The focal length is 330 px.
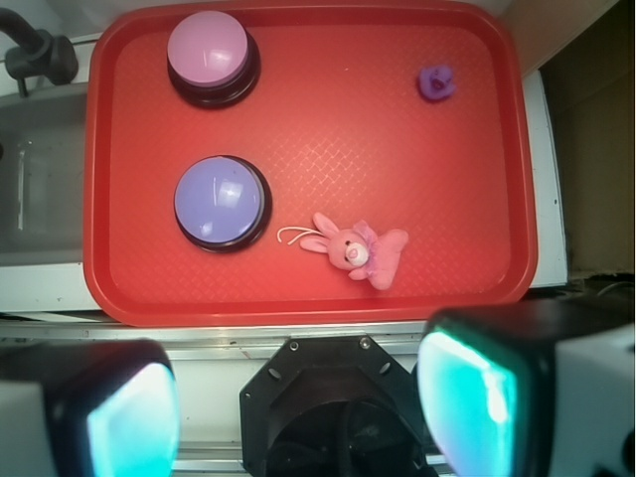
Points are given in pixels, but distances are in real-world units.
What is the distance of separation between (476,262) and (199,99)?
11.65 inches

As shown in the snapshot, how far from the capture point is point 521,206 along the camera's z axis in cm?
29.1

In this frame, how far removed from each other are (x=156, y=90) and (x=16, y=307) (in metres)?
0.253

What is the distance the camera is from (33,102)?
314mm

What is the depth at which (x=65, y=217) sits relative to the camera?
306 mm

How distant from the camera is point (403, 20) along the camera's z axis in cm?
31.0

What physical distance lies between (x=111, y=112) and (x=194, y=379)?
10.39 inches

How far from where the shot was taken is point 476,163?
1.000 feet

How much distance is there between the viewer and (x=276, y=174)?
301mm

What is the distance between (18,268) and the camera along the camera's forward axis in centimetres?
30.2

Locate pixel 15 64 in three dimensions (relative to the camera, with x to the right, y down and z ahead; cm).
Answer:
(-27.5, -17.2, 27.7)

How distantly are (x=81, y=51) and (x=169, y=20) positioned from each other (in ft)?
0.336

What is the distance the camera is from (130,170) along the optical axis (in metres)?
0.301

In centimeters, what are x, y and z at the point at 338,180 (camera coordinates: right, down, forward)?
(3.3, -5.8, 30.1)

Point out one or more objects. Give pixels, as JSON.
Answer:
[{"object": "dark mount", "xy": [328, 397]}]
